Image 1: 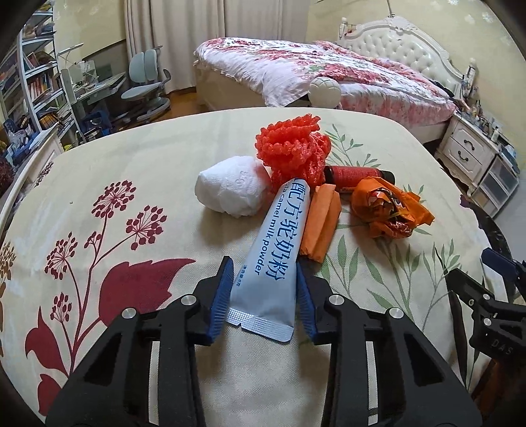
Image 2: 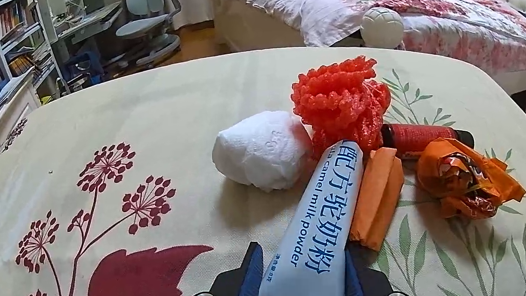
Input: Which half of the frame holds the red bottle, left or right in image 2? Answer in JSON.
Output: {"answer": "right"}
